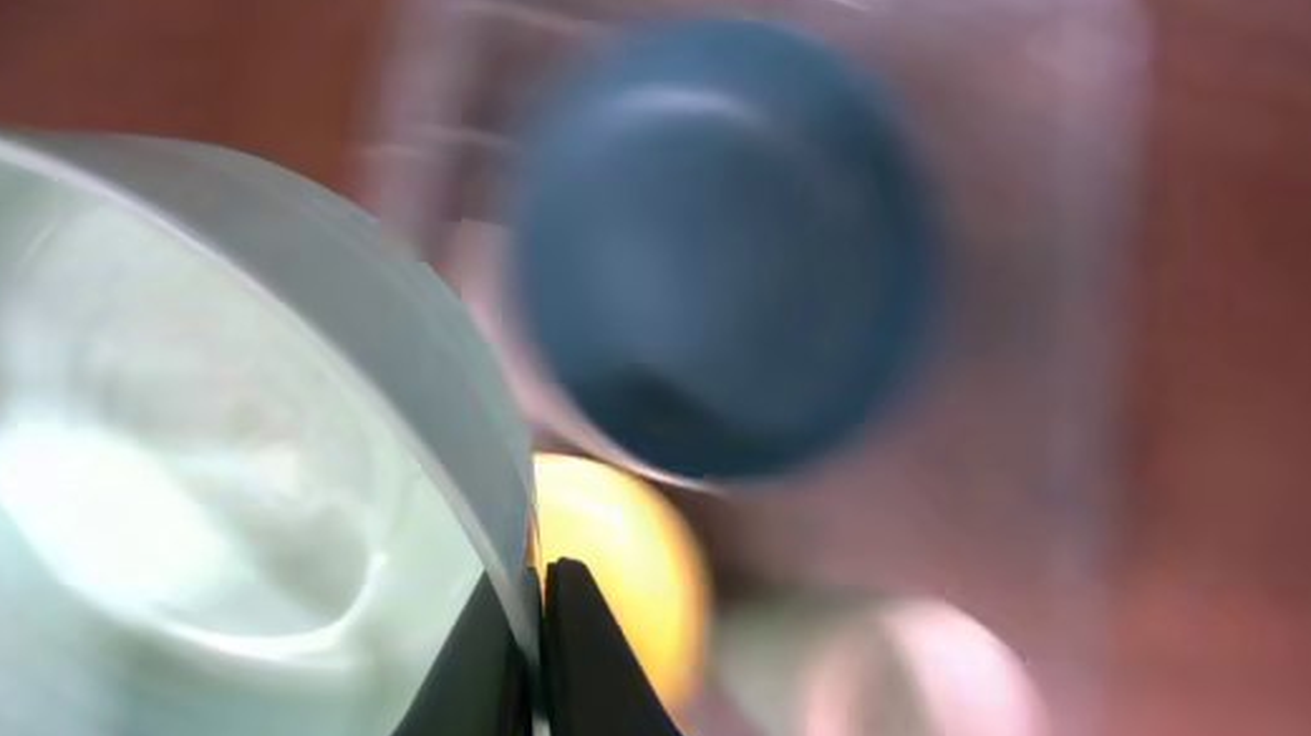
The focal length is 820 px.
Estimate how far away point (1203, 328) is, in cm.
49.4
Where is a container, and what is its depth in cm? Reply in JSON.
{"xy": [1060, 46], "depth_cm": 50.4}
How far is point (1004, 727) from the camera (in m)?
0.287
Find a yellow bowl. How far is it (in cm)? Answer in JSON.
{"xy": [616, 565], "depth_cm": 32.3}
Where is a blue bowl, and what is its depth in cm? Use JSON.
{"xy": [717, 238], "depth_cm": 39.3}
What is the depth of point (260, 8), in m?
0.393
